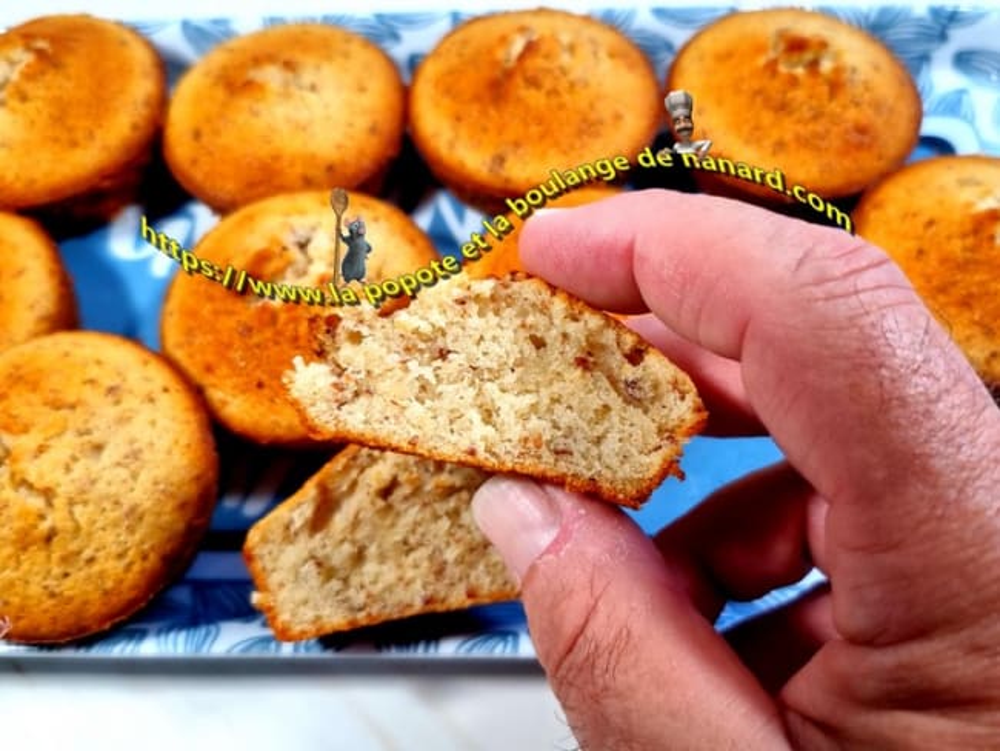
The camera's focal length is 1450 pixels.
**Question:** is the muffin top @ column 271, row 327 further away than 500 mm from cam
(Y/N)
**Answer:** N

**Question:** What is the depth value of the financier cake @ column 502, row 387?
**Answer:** The picture puts the financier cake @ column 502, row 387 at a depth of 245 mm.

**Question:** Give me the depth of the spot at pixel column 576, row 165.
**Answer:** The distance from the camera to the spot at pixel column 576, row 165 comes out to 323 mm.

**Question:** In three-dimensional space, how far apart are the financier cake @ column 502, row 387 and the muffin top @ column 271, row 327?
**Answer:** A straight line from the financier cake @ column 502, row 387 to the muffin top @ column 271, row 327 would be 75 mm long.

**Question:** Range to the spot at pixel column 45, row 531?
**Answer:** Judging by eye, the spot at pixel column 45, row 531 is 285 mm from the camera.

